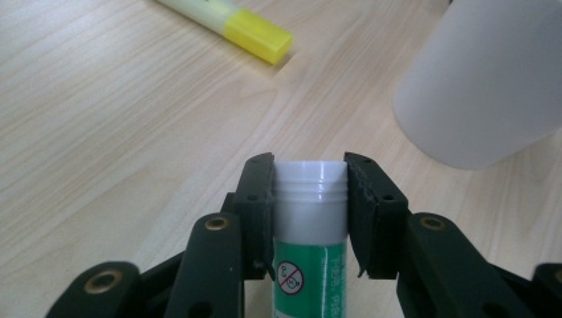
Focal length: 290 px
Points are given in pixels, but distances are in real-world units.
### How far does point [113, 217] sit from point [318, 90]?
~0.14 m

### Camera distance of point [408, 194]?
~0.16 m

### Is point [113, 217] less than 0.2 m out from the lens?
yes

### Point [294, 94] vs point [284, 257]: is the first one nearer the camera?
no

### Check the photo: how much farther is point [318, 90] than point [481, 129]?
~0.04 m

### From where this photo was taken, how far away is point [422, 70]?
~0.16 m

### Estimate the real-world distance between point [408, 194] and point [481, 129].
~0.05 m

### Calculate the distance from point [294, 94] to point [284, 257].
~0.12 m

